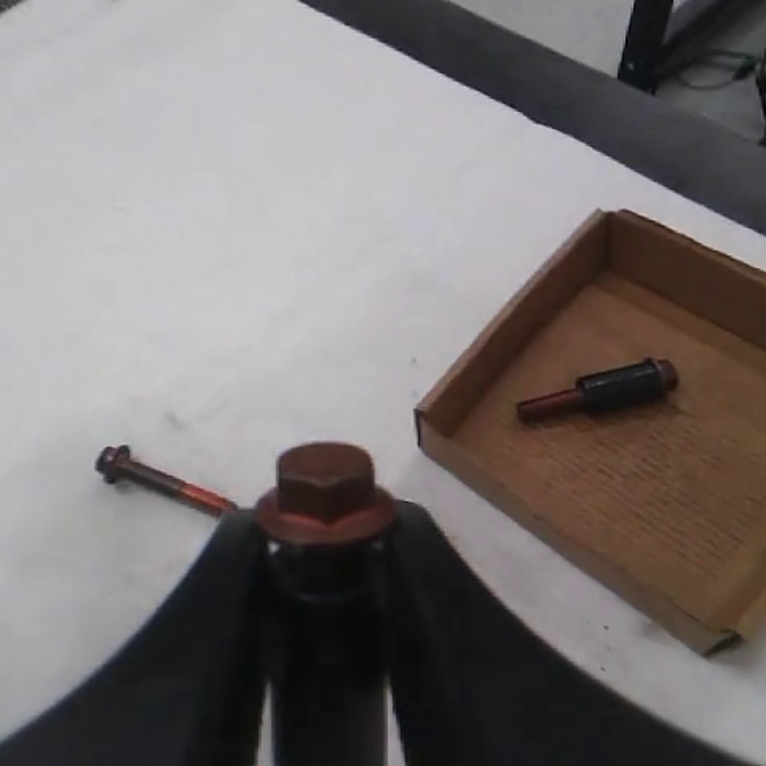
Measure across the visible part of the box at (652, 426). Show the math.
Actual size ≈ 16.2 cm
Edge pixels: (561, 554), (763, 273)
Size in pixels = √((763 - 561)² + (554 - 273)²) = 346 px
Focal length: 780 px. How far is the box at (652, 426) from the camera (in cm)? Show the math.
Depth = focal length × actual size / size in pixels = 780 × 16.2 / 346 = 36.5 cm
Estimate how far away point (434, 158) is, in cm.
47.6
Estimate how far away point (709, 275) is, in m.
0.38
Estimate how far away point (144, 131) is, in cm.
52.4
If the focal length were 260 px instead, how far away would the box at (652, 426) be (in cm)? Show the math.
Depth = focal length × actual size / size in pixels = 260 × 16.2 / 346 = 12.2 cm
